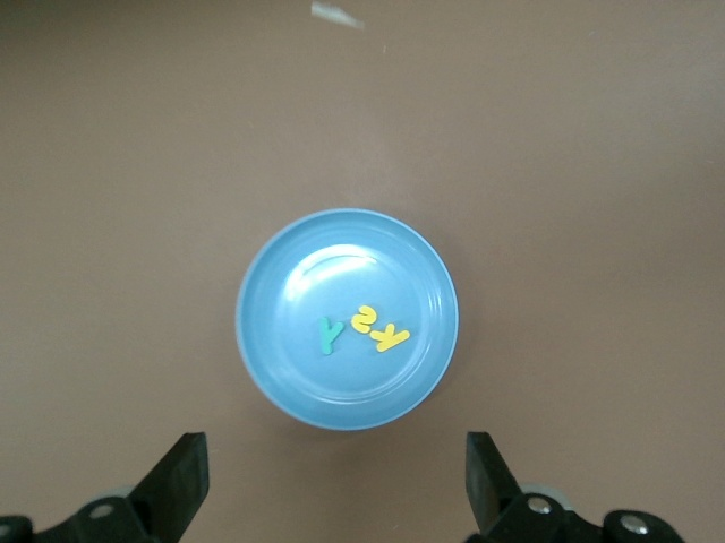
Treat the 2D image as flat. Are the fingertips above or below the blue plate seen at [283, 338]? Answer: below
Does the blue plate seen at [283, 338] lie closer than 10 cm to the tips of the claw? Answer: no
